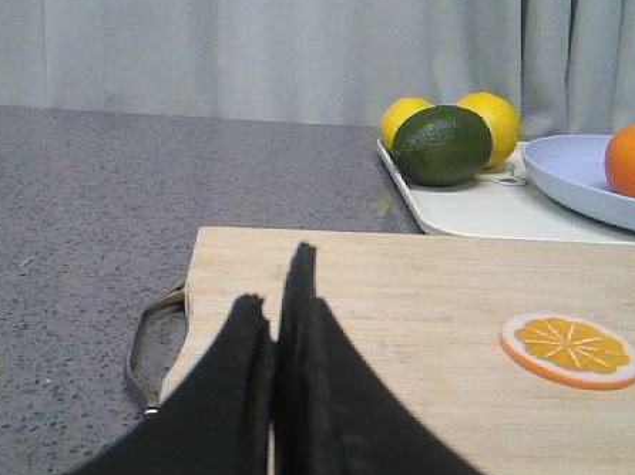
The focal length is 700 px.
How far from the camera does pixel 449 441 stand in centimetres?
25.2

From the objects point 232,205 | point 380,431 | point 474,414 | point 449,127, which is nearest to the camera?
point 380,431

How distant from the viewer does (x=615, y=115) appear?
816mm

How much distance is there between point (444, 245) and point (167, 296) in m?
0.169

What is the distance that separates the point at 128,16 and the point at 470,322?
0.530m

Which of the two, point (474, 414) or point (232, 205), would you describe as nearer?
point (474, 414)

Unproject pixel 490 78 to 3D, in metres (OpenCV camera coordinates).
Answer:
(0.191, -0.175, 0.771)

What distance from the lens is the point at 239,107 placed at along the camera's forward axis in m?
0.758

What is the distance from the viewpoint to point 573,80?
792 mm

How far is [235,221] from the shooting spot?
475mm

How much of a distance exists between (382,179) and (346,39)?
226 millimetres

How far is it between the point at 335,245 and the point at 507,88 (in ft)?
1.476

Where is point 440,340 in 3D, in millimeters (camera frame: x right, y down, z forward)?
(54, 45, 316)

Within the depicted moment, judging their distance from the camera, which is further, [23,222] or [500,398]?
[23,222]

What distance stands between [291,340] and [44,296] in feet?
0.912

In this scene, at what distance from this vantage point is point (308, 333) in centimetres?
10.0

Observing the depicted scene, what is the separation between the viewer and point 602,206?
1.616 ft

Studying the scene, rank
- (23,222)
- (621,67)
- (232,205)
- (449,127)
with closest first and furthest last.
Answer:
1. (23,222)
2. (232,205)
3. (449,127)
4. (621,67)

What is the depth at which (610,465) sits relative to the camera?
0.248 m

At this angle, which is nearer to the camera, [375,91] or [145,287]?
[145,287]

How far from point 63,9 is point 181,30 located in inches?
4.76

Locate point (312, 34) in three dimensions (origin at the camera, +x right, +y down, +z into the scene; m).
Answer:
(-0.005, -0.217, 0.735)

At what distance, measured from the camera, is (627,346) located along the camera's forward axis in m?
0.319
